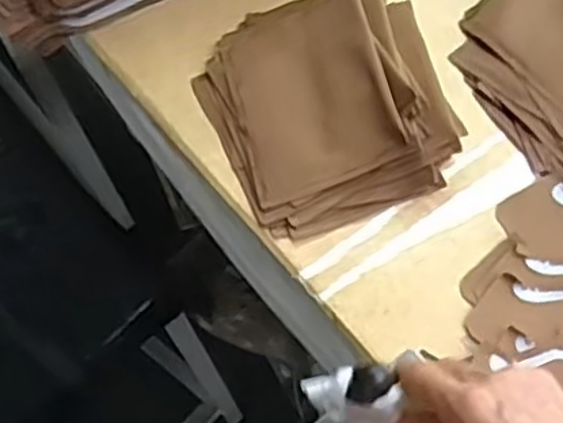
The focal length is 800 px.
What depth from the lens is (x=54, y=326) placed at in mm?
938

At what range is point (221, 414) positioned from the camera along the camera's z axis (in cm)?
131.7

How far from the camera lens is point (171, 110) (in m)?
0.795

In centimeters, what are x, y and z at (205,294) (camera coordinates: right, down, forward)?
(-9.6, 10.7, 102.0)

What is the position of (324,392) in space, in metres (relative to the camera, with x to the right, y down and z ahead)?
(0.027, 0.111, 0.480)

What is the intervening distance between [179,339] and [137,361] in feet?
0.248

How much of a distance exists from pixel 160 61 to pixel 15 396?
1.318ft

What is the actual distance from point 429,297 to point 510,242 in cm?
8.6

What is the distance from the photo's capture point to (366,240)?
0.701 metres

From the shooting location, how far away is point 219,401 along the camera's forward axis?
1.312 meters

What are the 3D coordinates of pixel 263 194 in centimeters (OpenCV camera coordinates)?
(-1.5, -1.3, 72.4)

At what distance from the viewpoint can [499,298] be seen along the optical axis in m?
0.660

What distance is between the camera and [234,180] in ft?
2.450

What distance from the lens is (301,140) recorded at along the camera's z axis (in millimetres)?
733

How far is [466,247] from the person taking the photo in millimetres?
693

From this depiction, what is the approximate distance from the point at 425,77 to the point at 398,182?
0.321 ft
